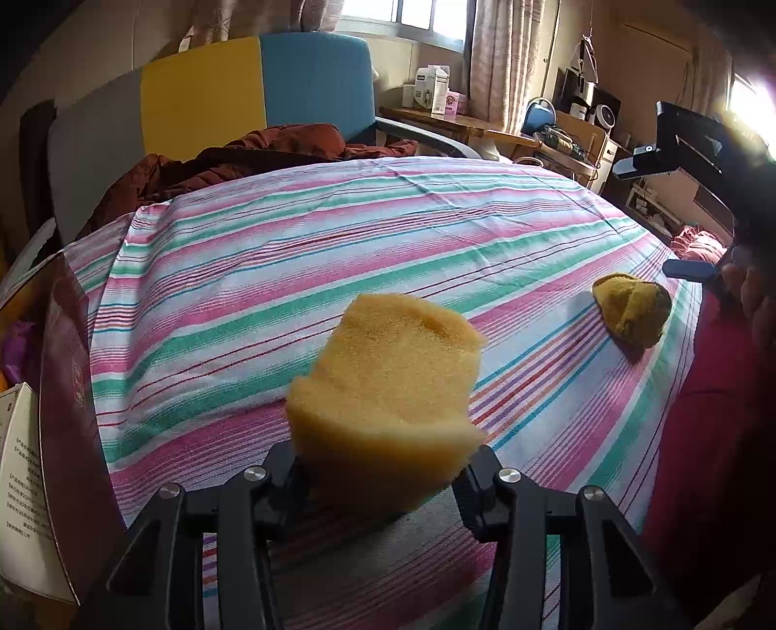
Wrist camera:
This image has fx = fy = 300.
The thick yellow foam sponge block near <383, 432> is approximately 2.2 inches in width.
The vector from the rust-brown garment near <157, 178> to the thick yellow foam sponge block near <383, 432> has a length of 23.6 inches.
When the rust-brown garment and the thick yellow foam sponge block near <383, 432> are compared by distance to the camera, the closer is the thick yellow foam sponge block.
